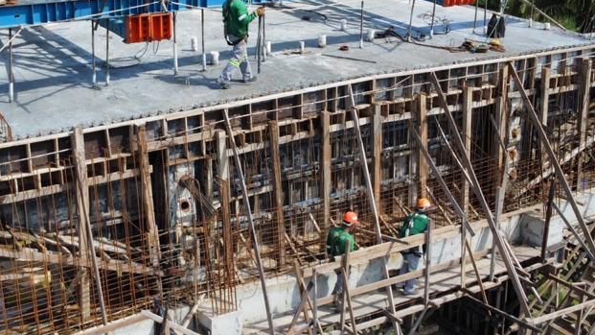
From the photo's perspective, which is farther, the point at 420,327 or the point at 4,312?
the point at 420,327

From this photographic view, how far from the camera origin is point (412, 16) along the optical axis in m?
23.2

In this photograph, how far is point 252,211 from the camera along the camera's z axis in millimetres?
17601

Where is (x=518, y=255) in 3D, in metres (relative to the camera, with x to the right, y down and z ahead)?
(4.22, 1.68, 19.06)

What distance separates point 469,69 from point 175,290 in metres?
7.14

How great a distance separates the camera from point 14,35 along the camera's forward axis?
1833 cm

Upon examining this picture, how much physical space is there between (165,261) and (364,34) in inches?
295

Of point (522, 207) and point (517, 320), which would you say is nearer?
point (517, 320)

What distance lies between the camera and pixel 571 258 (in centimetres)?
2064

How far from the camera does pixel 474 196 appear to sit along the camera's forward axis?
2058 cm

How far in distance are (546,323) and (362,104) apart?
16.9ft

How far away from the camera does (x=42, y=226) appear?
15278 millimetres

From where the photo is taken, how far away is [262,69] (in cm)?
1855

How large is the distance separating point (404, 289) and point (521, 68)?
553 centimetres

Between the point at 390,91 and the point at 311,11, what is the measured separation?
6482 millimetres

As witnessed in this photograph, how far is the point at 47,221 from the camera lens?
50.8ft

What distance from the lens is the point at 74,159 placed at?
577 inches

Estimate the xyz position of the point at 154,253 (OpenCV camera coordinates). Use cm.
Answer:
(-230, 139, 1593)

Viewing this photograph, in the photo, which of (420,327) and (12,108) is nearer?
(12,108)

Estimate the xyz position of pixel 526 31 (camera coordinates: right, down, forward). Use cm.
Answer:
(514, -306, 2239)

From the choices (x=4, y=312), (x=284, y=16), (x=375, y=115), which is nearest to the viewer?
(x=4, y=312)

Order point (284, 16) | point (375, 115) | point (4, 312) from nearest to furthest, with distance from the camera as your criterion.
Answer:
1. point (4, 312)
2. point (375, 115)
3. point (284, 16)

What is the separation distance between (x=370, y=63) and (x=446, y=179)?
2.90 meters
